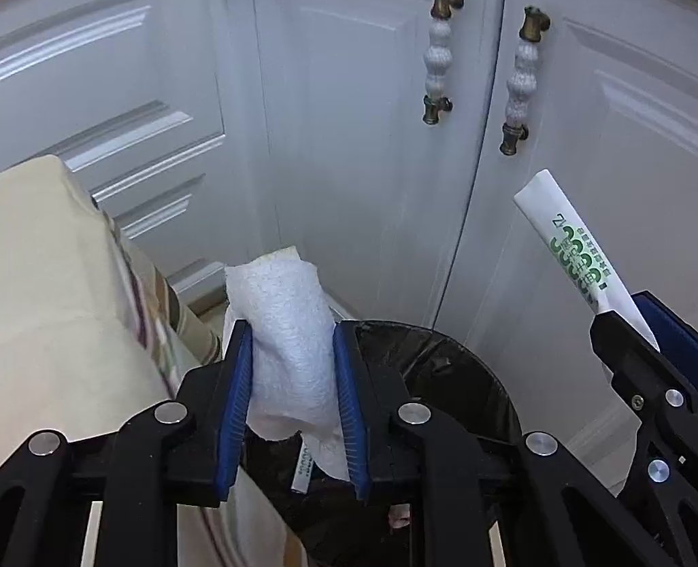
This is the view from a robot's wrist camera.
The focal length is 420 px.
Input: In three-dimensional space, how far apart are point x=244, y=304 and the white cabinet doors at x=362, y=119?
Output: approximately 367mm
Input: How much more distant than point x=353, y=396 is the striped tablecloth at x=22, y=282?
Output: approximately 96mm
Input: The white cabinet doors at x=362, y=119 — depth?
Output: approximately 433mm
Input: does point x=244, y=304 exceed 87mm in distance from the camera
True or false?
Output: true
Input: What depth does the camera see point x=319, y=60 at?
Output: approximately 427mm
